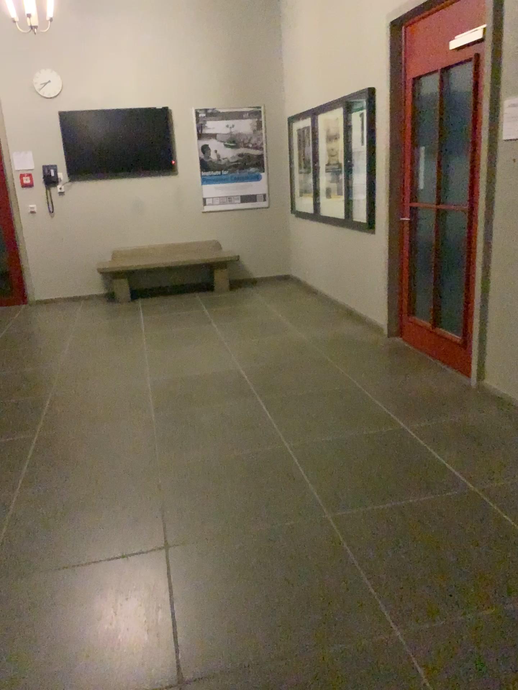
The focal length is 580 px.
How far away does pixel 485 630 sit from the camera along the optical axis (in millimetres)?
1809

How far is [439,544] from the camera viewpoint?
2.21 m

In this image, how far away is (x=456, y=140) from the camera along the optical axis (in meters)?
3.67

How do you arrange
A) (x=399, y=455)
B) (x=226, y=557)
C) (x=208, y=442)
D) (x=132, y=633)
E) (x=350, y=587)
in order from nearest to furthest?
1. (x=132, y=633)
2. (x=350, y=587)
3. (x=226, y=557)
4. (x=399, y=455)
5. (x=208, y=442)

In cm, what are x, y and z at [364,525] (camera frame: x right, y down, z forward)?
(44, 77, 236)

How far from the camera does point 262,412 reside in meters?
3.54

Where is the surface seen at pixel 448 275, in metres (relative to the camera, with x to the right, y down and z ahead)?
(1.31, -0.43, 3.97)

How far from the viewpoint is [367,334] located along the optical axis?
4.92 metres

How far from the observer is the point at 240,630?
6.14 ft

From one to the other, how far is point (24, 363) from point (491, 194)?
375cm

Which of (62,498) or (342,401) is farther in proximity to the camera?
(342,401)

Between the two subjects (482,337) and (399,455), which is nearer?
(399,455)

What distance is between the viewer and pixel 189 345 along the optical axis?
4.94 meters

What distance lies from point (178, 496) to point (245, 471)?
0.36 meters

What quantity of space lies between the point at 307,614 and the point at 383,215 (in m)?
3.52

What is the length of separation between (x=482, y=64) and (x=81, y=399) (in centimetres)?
322

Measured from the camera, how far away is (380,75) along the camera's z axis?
466cm

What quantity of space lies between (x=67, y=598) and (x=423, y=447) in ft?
5.97

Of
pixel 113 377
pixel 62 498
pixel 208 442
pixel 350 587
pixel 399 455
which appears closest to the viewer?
pixel 350 587

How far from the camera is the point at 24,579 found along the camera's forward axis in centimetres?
220

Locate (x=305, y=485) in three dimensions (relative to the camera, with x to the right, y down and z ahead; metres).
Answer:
(0.22, 0.69, 2.70)

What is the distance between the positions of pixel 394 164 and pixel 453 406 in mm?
2064
